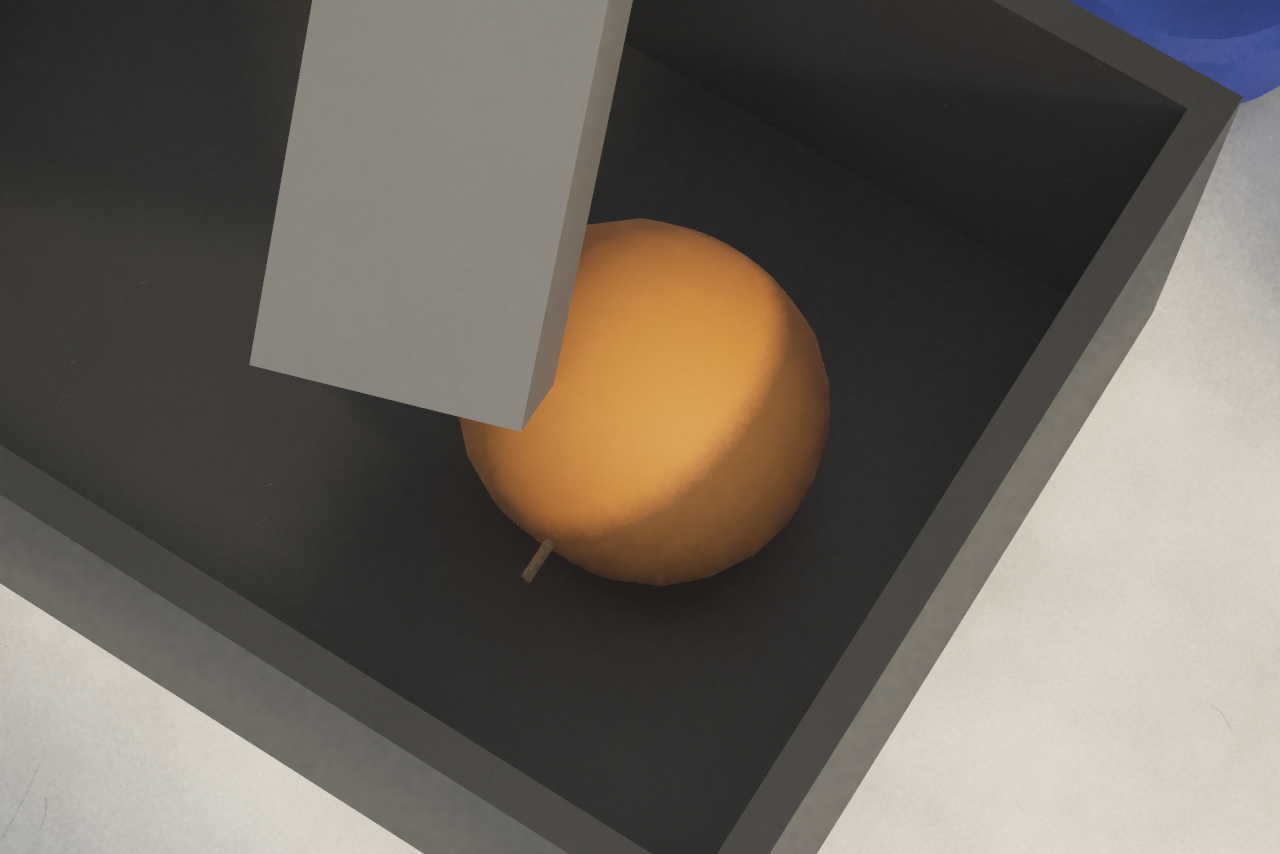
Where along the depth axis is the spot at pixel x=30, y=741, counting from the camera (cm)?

Estimated at 68.5 centimetres.

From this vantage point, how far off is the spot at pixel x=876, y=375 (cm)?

70.9 centimetres, roughly.

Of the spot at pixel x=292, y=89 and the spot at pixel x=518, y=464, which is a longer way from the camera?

The spot at pixel x=292, y=89, by depth.

